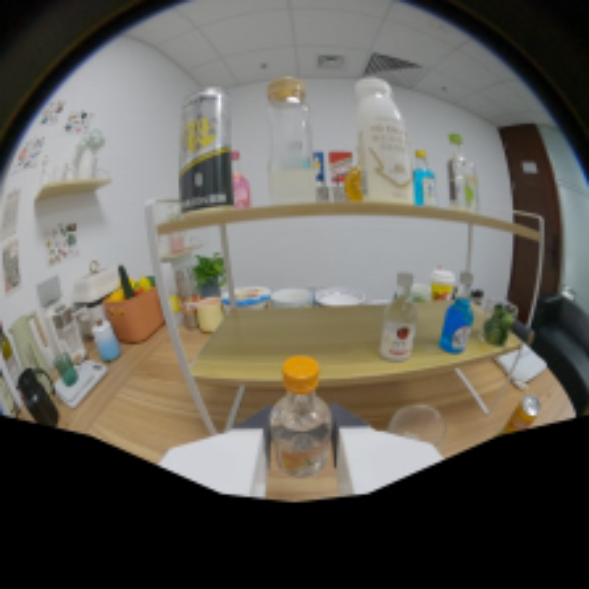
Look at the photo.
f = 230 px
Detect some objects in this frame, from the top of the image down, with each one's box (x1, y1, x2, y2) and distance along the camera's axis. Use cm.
- glass bottle with cork lid: [268, 76, 316, 205]; 17.5 cm
- white bottle: [355, 79, 413, 205]; 16.6 cm
- black and silver can: [179, 87, 234, 213]; 15.3 cm
- clear liquor bottle: [447, 134, 479, 213]; 16.2 cm
- blue bottle: [413, 150, 436, 205]; 25.4 cm
- two-tier shelf rack: [145, 200, 544, 434]; 28.9 cm
- green potted plant: [192, 252, 226, 297]; 137.0 cm
- blue bottle: [439, 273, 473, 355]; 21.7 cm
- white bottle: [379, 273, 418, 363]; 21.8 cm
- orange basket: [103, 287, 163, 344]; 58.6 cm
- blue bottle: [92, 318, 121, 363]; 48.3 cm

